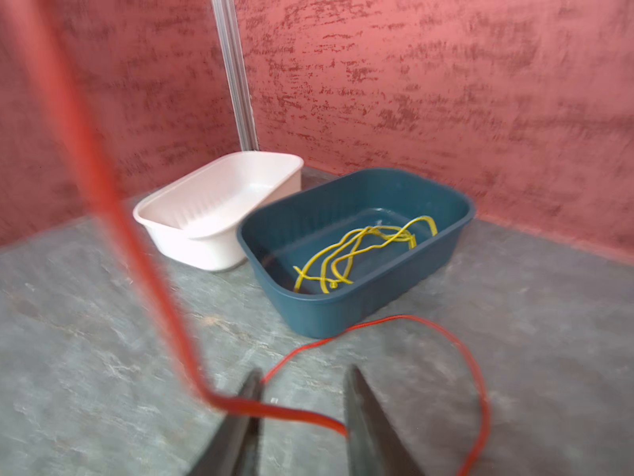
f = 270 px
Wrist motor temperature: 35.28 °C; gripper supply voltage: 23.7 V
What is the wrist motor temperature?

The wrist motor temperature is 35.28 °C.

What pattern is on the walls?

Darker, rough horizontal streaks

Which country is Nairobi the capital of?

Kenya

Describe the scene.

Two plastic bins, one white and one dark teal, sit on a grey surface in front of reddish walls. The teal bin holds a tangled yellow cord. A red cord runs across the foreground near the gripper's dark fingers.

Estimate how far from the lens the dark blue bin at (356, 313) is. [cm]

I'd say 24.3 cm.

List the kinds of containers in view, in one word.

Bins

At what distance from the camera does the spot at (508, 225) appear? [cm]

Depth: 39.3 cm.

